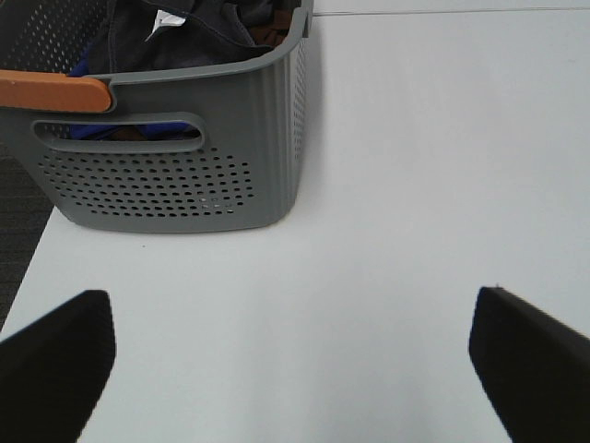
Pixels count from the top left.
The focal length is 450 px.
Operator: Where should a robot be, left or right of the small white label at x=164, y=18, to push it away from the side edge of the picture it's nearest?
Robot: left
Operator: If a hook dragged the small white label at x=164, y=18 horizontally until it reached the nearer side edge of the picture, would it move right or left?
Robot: left
